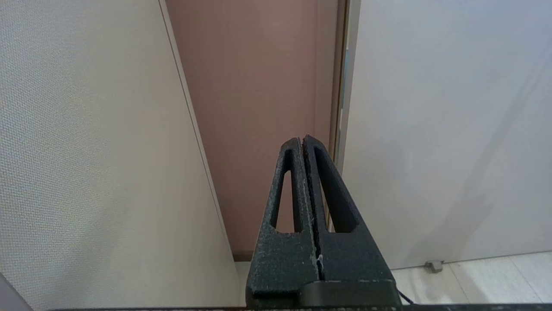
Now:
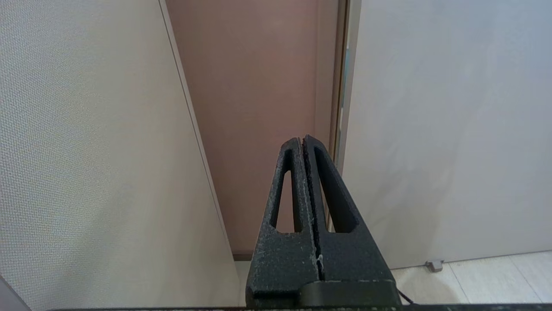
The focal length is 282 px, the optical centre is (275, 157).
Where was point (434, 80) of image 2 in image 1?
[433, 81]
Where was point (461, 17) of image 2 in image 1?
[459, 17]
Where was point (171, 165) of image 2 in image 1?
[171, 166]
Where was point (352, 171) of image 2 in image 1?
[352, 172]
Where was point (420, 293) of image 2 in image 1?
[420, 293]
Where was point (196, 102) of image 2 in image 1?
[196, 103]
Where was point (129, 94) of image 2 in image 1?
[129, 95]
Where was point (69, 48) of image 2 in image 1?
[70, 49]
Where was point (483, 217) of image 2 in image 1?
[482, 218]
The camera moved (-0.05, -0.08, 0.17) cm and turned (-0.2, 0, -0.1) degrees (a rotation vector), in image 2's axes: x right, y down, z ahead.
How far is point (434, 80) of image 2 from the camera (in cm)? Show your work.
In image 1: (433, 81)
Lens distortion: small
Without the rotation = (433, 81) rotated by (0.2, 0, 0.1) degrees = (433, 80)
Parallax in x = 433 - 434 = -1 px, too small to triangulate
Estimated depth ~ 60.9 cm
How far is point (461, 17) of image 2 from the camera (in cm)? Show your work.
In image 1: (459, 17)
Lens distortion: small
Without the rotation = (459, 17) rotated by (0.2, 0, 0.1) degrees = (460, 16)
Parallax in x = 460 - 461 = -1 px, too small to triangulate
Estimated depth ~ 54.3 cm
